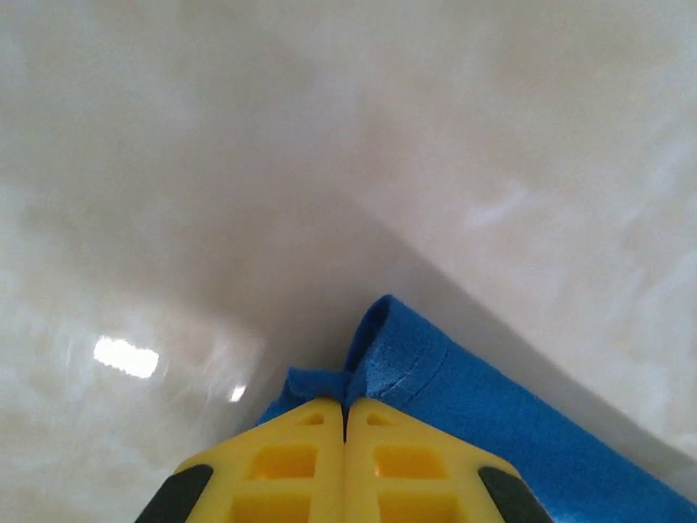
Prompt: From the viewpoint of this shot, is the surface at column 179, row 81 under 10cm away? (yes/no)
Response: Yes

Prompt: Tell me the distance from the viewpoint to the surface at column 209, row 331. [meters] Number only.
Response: 0.105

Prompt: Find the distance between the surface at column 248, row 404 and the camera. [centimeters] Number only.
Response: 11.3

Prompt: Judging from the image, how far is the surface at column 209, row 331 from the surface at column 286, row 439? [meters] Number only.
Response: 0.042

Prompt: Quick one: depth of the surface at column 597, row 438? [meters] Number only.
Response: 0.134

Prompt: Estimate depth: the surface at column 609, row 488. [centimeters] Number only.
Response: 13.4

